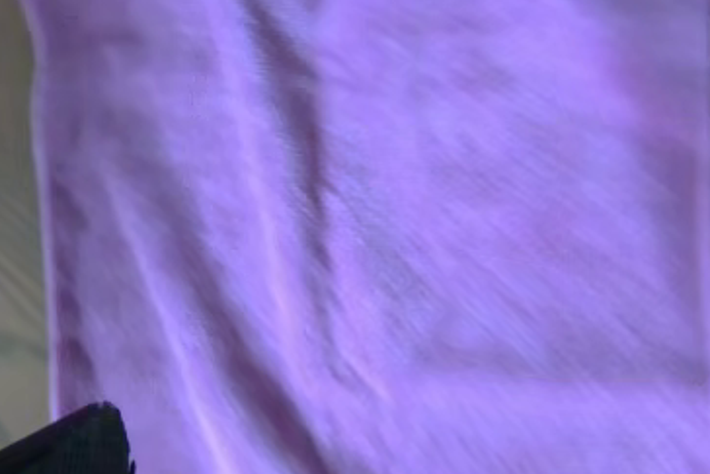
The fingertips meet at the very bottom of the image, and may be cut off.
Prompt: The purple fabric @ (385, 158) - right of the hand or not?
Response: no

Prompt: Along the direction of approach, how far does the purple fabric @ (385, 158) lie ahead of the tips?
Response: The purple fabric @ (385, 158): 162 millimeters.

